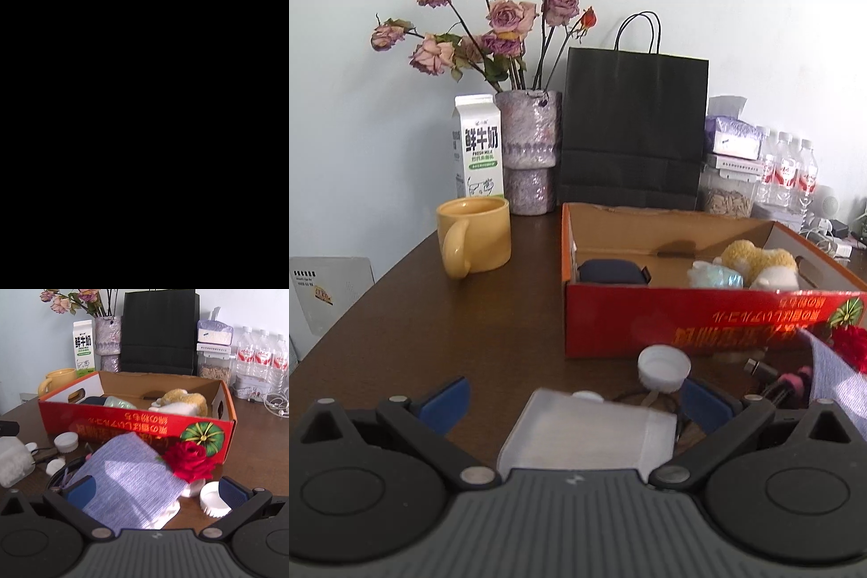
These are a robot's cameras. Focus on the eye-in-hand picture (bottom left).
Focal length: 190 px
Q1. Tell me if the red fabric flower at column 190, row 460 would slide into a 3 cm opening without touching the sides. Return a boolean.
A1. False

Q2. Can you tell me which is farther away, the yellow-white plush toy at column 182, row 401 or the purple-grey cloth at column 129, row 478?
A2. The yellow-white plush toy is the more distant one.

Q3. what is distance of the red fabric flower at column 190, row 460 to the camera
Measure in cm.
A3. The red fabric flower at column 190, row 460 sits about 20.4 cm away.

